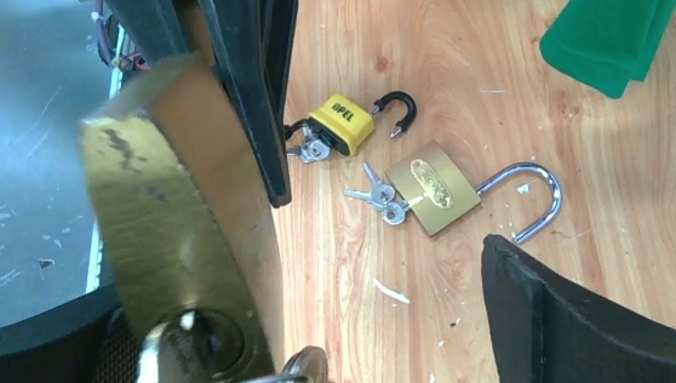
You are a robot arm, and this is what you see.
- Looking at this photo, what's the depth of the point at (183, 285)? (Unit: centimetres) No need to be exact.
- 8 cm, roughly.
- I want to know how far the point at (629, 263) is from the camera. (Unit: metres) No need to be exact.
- Somewhere near 0.38 m.
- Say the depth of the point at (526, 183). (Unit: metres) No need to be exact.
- The point at (526, 183) sits about 0.42 m away.
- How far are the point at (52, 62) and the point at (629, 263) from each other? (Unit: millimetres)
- It's about 576 mm.
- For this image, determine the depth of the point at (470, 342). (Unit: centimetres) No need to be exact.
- Somewhere near 39 cm.
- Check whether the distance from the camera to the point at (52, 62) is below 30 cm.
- nope
